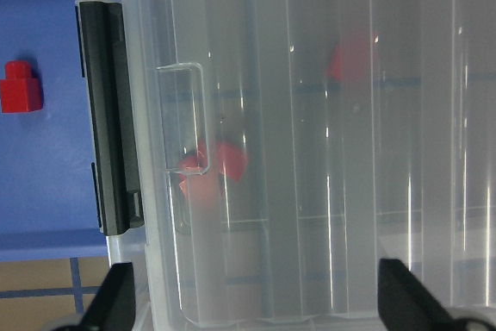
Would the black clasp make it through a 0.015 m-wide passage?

No

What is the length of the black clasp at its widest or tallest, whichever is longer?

0.16 m

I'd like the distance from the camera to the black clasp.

0.28 m

